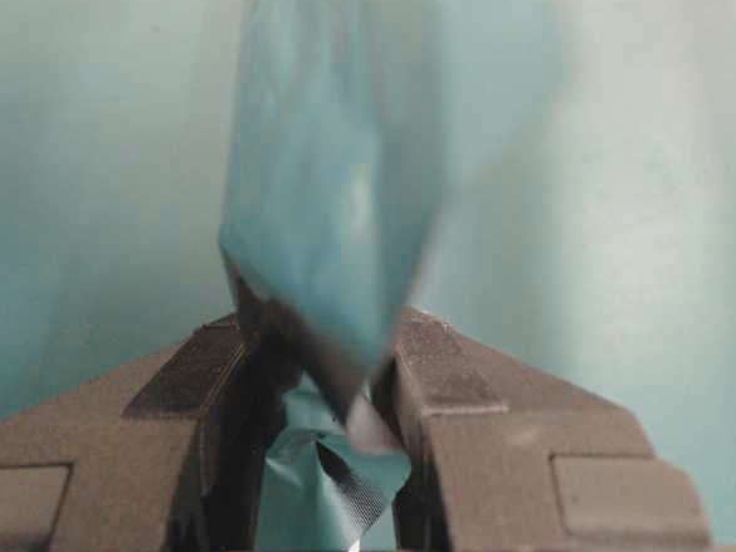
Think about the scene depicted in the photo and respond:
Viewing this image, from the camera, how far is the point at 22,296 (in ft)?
0.615

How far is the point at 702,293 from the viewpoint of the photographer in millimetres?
192

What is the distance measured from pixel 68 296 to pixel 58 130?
0.047 m

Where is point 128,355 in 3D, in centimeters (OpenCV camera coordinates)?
(-5.5, 1.8, 18.2)

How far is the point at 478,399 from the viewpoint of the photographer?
0.319ft

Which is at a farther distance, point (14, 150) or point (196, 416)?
point (14, 150)

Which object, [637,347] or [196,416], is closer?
[196,416]

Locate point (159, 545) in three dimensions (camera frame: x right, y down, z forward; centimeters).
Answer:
(-1.9, 2.5, 7.4)

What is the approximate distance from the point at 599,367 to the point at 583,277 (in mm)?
23

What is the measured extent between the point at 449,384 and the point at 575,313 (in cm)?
9.5

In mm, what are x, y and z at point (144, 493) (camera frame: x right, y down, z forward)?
(-23, 22, 80)

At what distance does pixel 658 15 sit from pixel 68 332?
0.179m

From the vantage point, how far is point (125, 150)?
0.204 m

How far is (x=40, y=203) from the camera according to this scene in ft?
0.648

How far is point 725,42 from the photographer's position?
0.730ft

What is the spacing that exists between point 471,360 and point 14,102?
0.156 metres

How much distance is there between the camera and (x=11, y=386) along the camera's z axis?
17.8cm

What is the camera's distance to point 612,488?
81mm

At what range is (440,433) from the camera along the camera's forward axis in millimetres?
89
